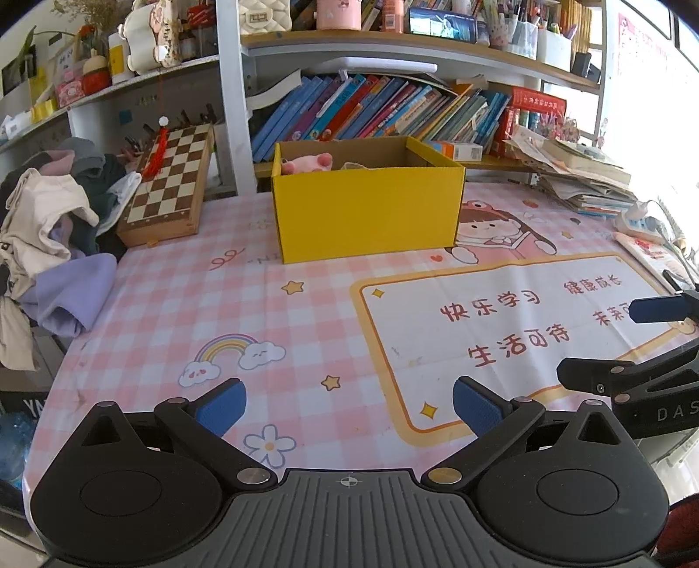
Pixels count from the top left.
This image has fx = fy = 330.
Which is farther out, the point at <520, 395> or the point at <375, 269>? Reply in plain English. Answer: The point at <375, 269> is farther.
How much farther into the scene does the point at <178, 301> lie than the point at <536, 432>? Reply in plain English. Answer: Around 0.280 meters, I think.
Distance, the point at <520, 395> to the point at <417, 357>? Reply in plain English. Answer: Close to 0.102 meters.
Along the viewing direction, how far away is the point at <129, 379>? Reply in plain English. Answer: Close to 0.266 meters.
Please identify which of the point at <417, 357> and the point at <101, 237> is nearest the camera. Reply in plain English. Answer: The point at <417, 357> is closest.
